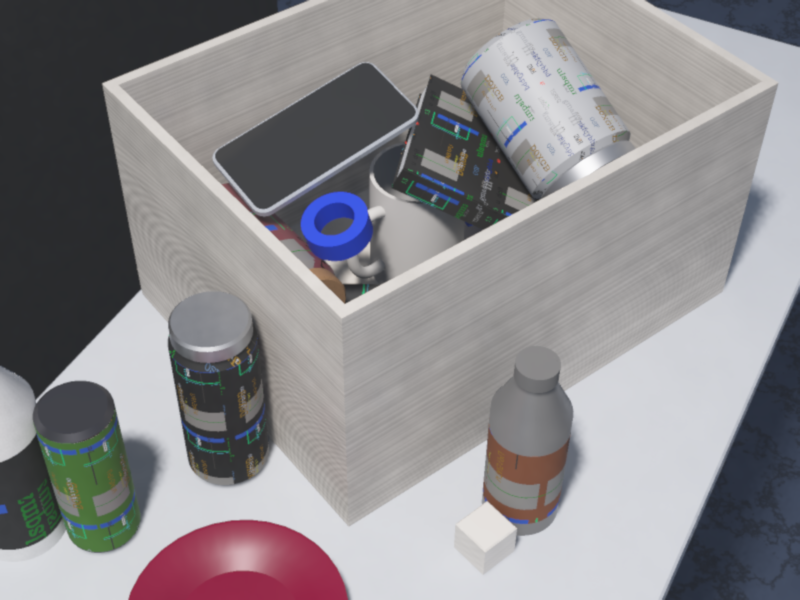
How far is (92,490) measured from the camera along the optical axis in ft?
2.82

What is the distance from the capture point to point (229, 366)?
2.828 feet

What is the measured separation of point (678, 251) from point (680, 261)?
15mm

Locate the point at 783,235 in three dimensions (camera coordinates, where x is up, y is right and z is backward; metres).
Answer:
(0.058, 0.347, -1.157)

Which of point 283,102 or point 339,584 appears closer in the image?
point 339,584

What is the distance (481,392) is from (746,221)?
1.222 ft

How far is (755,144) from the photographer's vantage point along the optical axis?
3.225 ft

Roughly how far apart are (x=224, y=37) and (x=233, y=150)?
87 millimetres

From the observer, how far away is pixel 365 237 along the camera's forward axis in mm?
972

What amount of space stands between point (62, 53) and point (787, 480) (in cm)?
133.2

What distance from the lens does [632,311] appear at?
3.339 ft

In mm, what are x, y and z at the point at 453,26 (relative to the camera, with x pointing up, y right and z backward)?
(243, 47, -1134)

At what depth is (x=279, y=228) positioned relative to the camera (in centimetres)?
99.7

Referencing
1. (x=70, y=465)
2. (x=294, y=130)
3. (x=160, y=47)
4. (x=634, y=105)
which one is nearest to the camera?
(x=70, y=465)

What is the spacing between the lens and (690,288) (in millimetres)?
1061

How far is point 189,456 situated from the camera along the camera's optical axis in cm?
94.7

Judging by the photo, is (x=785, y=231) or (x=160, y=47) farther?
(x=160, y=47)
